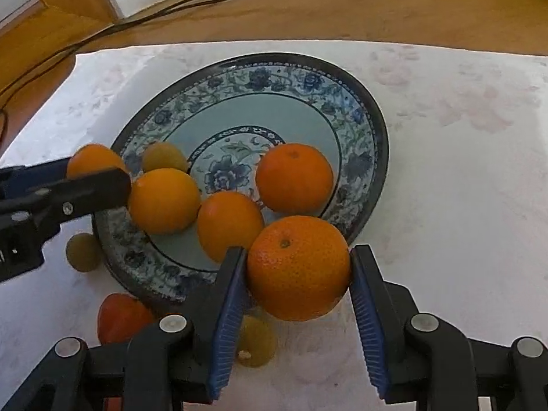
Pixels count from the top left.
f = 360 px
Would you mind estimating how wide the orange at pixel (298, 260) is? Round it.
=> I'd say 3 centimetres.
Need depth of the blue-patterned plate at pixel (230, 110) from the camera. Round it.
=> I'd say 23 centimetres.
